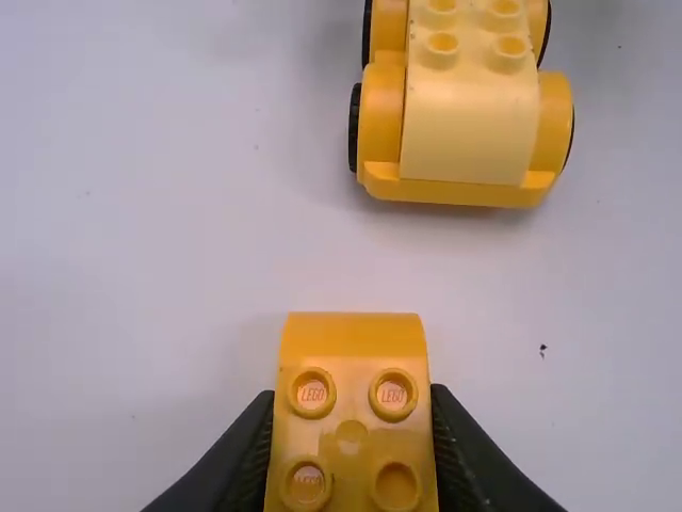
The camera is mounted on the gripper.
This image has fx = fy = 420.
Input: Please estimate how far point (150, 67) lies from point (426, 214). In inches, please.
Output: 5.0 inches
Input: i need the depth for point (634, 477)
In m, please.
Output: 0.094 meters
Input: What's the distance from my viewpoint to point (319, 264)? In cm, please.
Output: 12.2 centimeters
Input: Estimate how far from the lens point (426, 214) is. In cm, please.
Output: 12.9 centimeters
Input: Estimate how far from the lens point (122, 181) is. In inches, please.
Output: 5.5 inches
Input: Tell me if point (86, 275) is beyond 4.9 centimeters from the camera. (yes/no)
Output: yes
